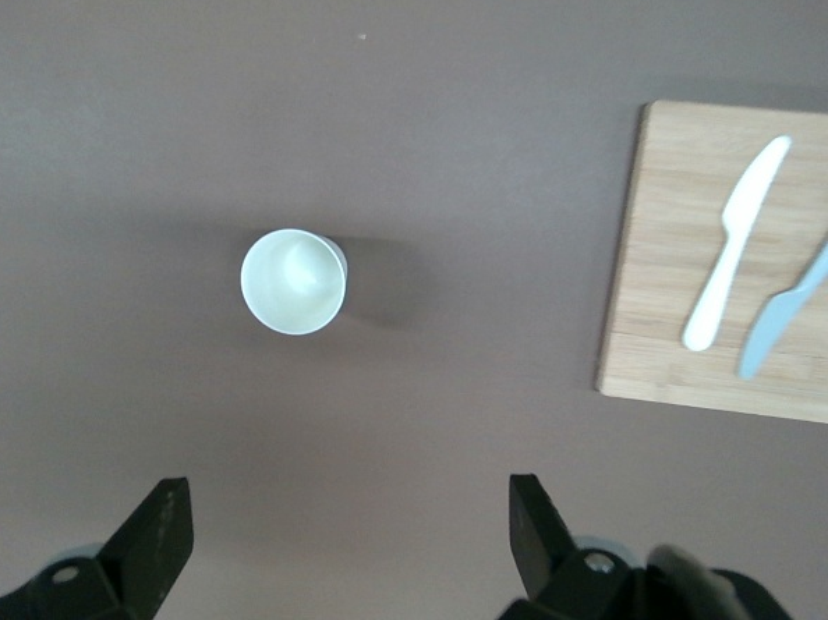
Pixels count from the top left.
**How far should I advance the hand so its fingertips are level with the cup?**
0.297 metres.

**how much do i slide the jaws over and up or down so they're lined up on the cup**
Left 0.064 metres, up 0.034 metres.

